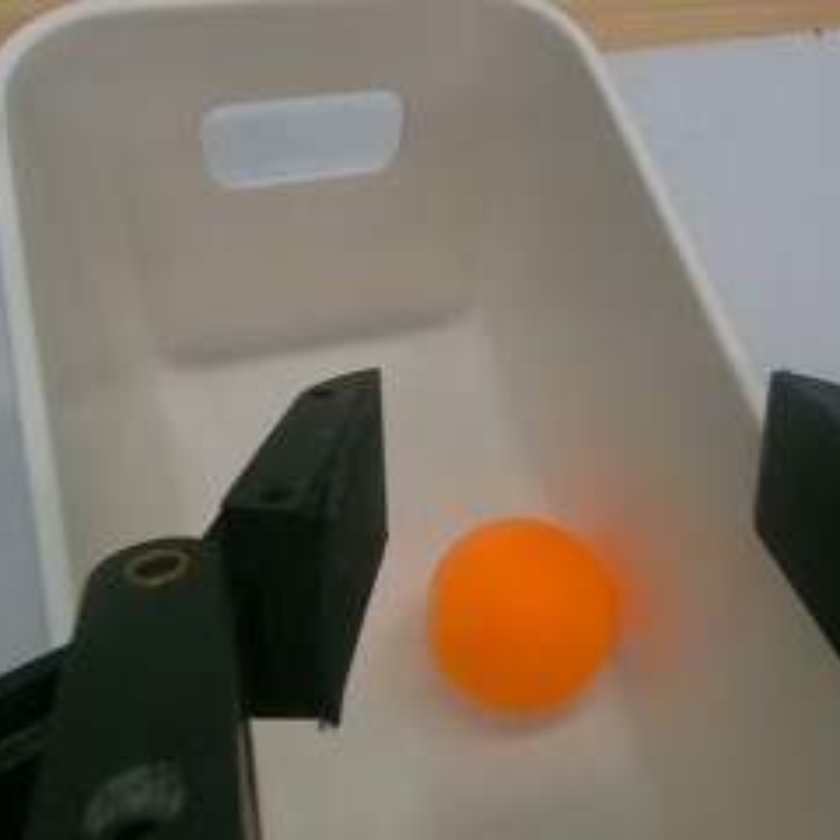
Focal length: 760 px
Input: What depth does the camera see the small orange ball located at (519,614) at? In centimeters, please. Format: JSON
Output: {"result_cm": 16.7}
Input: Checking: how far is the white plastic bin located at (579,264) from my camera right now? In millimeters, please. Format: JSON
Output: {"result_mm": 155}
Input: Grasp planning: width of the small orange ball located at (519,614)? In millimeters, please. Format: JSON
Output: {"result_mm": 44}
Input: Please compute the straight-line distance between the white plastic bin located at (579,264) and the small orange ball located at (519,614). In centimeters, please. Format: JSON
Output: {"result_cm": 7.6}
